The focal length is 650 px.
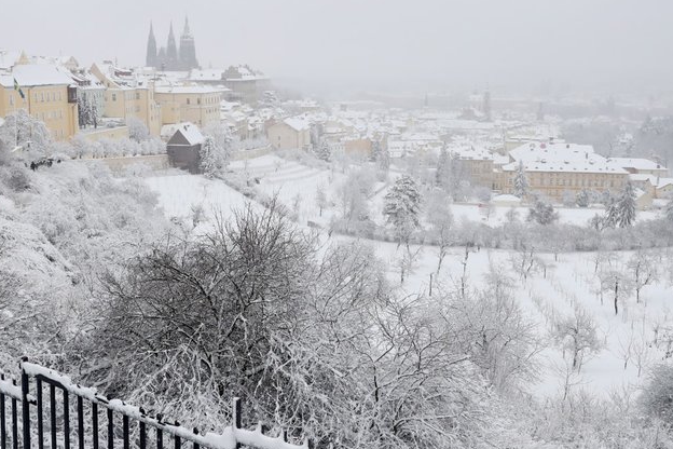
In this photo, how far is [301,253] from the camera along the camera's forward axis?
1510 centimetres

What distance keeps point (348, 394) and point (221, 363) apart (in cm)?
247

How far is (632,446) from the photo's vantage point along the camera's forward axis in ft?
61.1

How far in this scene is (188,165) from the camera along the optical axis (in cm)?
6520

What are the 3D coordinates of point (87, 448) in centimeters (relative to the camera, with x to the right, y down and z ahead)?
(-368, 330, 979)

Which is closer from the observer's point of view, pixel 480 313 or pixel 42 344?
pixel 42 344

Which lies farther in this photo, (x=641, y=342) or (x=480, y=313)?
(x=641, y=342)

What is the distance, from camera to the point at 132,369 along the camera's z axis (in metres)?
12.2

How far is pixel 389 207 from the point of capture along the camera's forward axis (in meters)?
61.5

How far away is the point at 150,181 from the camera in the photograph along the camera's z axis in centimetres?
5664

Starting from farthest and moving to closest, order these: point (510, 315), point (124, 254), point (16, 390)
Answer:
point (510, 315)
point (124, 254)
point (16, 390)

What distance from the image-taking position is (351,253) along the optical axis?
25.4 meters

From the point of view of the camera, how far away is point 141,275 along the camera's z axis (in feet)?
49.6

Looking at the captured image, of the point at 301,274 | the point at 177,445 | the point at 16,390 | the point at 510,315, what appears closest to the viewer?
the point at 177,445

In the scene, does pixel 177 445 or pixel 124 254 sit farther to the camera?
pixel 124 254

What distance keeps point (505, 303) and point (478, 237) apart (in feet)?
91.8

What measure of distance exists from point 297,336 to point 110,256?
17312 millimetres

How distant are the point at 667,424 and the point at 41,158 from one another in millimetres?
36472

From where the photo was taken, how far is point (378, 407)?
11878 mm

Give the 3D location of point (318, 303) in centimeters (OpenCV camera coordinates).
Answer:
(-38, 166, 1386)

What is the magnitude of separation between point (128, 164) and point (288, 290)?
4952 cm

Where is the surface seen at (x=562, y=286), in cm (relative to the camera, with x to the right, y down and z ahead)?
(1666, 453, 4864)

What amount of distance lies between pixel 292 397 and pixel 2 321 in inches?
254
